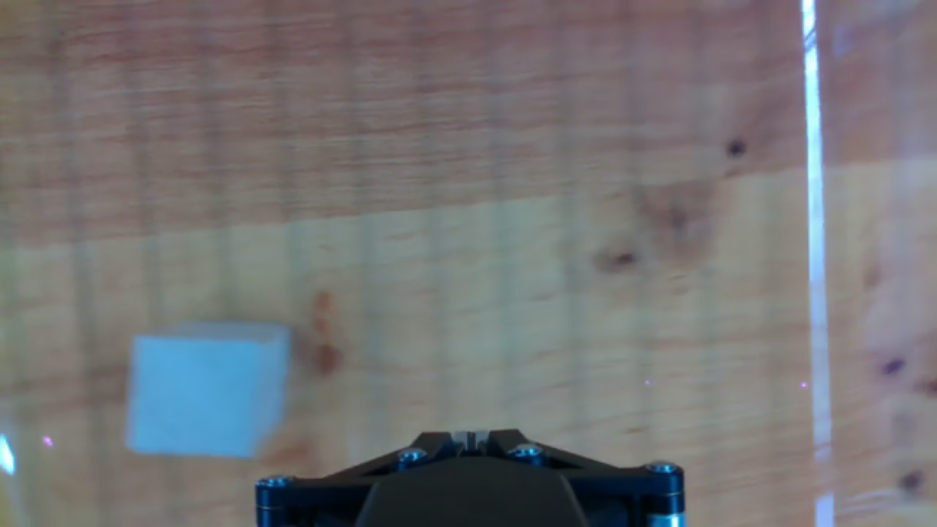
How much is the width of the block?
Around 81 mm
Let me know the depth of the block.
Around 325 mm
